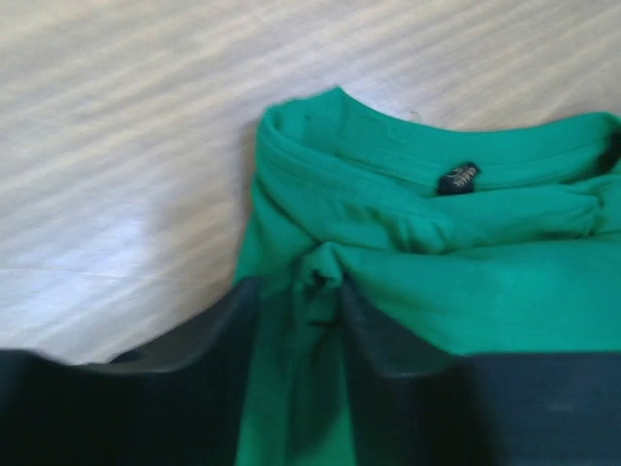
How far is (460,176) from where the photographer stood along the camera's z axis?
0.162 m

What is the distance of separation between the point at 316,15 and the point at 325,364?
0.135 m

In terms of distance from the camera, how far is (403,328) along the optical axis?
0.307 feet

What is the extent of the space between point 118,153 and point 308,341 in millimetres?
97

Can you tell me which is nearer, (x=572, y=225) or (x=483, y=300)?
(x=483, y=300)

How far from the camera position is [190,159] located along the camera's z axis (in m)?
0.144

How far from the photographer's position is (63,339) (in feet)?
0.459

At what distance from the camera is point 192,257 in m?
0.148

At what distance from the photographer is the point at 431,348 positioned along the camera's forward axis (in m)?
0.080

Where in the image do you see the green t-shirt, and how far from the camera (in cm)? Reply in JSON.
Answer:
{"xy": [438, 262], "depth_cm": 13.4}

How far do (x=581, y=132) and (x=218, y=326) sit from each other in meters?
0.185

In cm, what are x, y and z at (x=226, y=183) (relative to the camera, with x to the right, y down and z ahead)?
(-3.4, -2.1, 14.8)

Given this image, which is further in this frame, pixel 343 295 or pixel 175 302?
pixel 175 302

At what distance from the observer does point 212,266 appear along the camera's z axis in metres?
0.151

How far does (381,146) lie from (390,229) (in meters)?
0.035

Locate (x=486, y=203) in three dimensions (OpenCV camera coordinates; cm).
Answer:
(7.4, -1.5, 16.2)

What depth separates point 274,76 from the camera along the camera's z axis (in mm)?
148

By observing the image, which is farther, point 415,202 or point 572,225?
point 572,225
